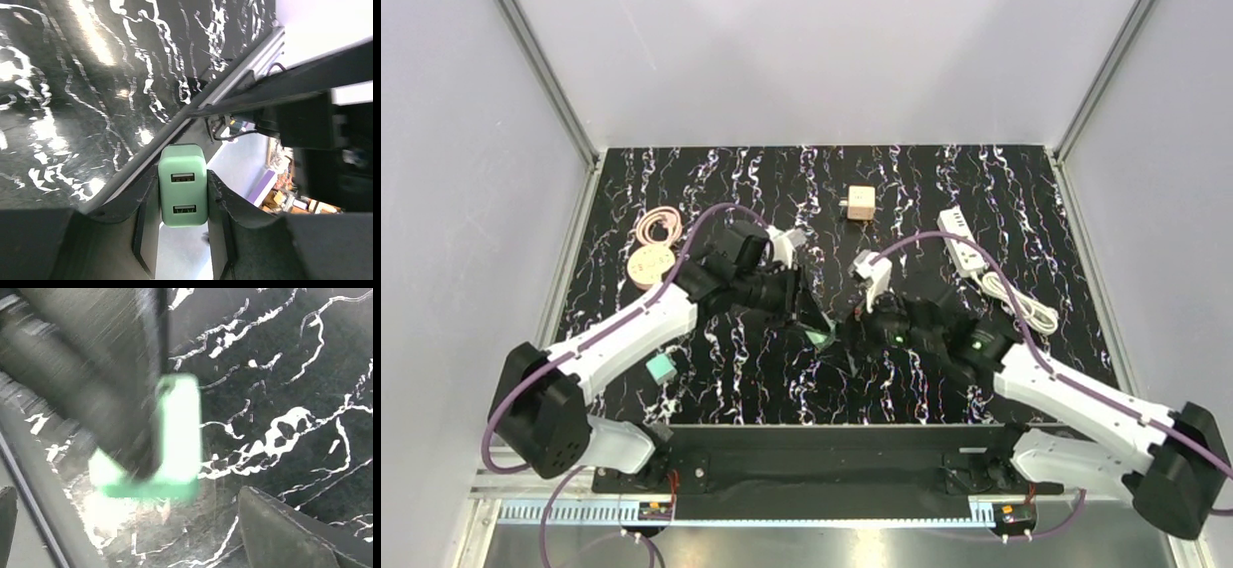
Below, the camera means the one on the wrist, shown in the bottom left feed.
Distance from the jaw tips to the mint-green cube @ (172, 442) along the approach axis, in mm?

7

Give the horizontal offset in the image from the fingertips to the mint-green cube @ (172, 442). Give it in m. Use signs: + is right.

0.016

